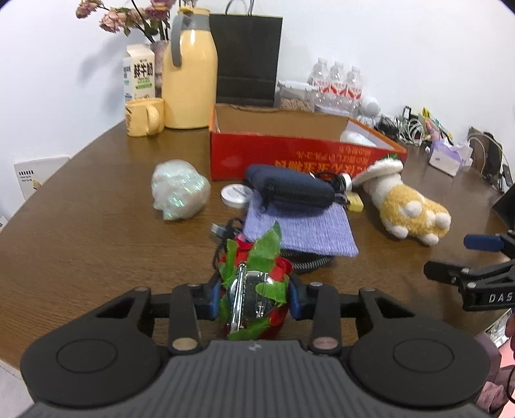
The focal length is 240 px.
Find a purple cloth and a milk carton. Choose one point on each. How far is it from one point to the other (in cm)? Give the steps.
Purple cloth: pixel (322, 232), depth ≈ 20.6 cm
Milk carton: pixel (138, 61), depth ≈ 48.1 cm
Gap in the image plane ≈ 55.8 cm
Depth gap = 48.1 - 20.6 = 27.5 cm
Total distance = √(gap in the image plane² + depth gap²) = √(55.8² + 27.5²) = 62.2 cm
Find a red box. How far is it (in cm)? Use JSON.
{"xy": [301, 141], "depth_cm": 30.8}
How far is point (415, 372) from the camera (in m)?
0.040
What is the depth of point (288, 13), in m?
0.572
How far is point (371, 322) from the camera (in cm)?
6.9
